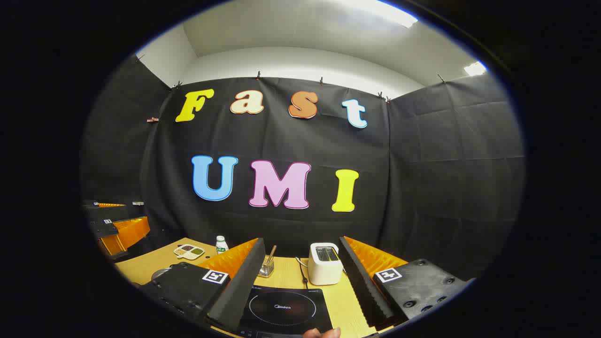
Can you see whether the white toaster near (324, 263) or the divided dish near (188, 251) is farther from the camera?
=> The divided dish.
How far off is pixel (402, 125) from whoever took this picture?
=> 101.2 cm.
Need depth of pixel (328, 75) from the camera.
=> 128.7 cm.
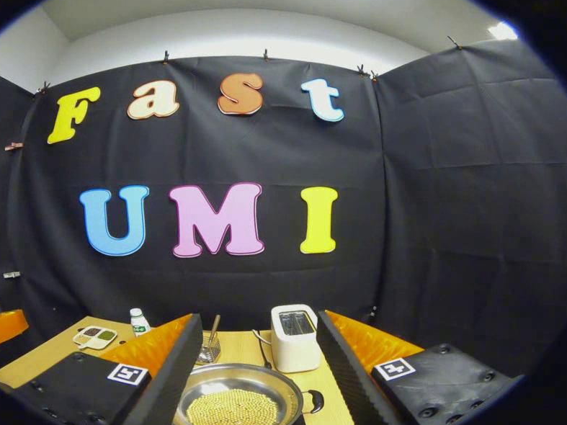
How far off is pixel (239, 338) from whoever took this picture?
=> 71.7 cm.
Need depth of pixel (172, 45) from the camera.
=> 96.0 cm.
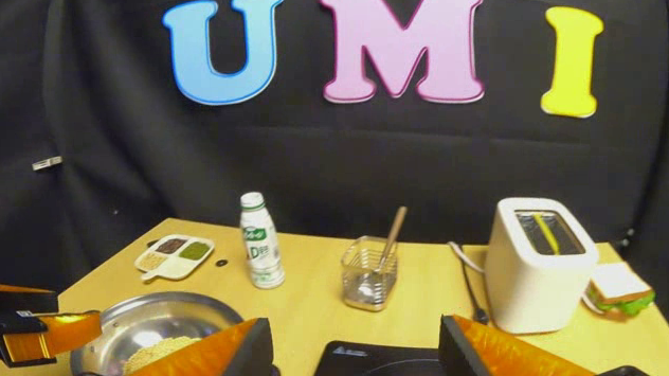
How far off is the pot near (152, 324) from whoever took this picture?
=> 44.9 cm.
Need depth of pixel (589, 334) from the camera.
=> 37.8 cm.
